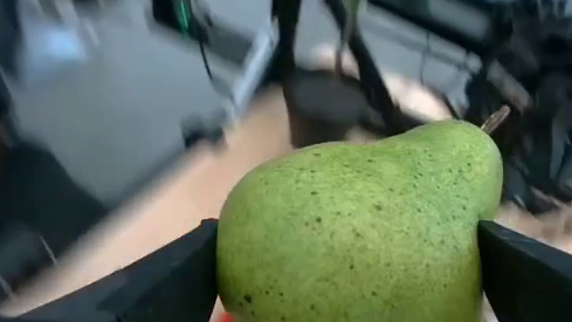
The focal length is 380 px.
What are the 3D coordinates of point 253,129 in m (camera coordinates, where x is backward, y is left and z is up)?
(-0.568, 0.047, 0.046)

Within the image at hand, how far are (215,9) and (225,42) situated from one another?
0.08 m

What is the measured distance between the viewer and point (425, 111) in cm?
65.8

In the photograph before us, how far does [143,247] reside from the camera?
1.377 ft

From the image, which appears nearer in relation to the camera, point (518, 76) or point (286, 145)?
point (518, 76)

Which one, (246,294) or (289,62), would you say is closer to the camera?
(246,294)

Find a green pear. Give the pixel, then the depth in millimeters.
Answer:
(362,251), 82 millimeters

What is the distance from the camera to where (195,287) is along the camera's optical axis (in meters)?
0.09

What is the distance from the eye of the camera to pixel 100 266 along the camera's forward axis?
1.311 feet

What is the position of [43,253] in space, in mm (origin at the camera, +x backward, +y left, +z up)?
(-371, 226, -87)

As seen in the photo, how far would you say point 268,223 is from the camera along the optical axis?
0.09 m

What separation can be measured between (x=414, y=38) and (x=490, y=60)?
560 mm

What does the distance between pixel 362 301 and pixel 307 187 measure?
2.9 cm

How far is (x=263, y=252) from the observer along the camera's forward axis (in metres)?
0.09

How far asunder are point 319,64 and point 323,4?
8.5 cm

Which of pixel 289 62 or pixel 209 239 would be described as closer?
pixel 209 239

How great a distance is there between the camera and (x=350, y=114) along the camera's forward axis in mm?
475

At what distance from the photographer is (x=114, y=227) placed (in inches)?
17.00
